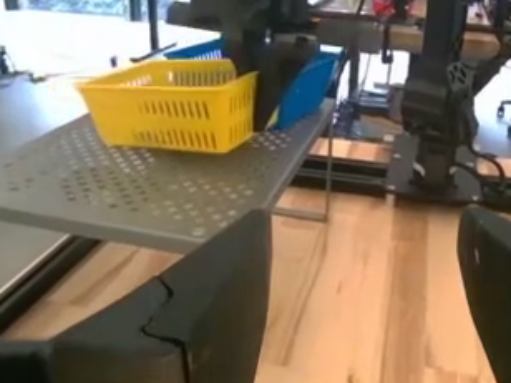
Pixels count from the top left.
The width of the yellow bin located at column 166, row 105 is 0.138 m.
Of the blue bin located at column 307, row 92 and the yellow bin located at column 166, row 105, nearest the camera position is the yellow bin.
